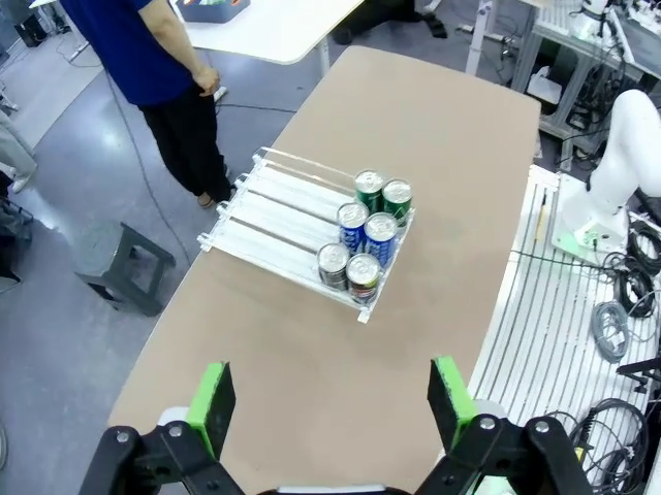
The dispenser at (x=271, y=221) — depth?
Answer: Close to 77.1 centimeters.
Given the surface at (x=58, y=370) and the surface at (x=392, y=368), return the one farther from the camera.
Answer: The surface at (x=58, y=370).
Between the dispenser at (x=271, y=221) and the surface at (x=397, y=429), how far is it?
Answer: Roughly 48.0 centimeters.
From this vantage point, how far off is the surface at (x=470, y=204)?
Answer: Approximately 75.9 centimeters.
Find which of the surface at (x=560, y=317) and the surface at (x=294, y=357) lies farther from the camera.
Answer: My answer is the surface at (x=560, y=317).
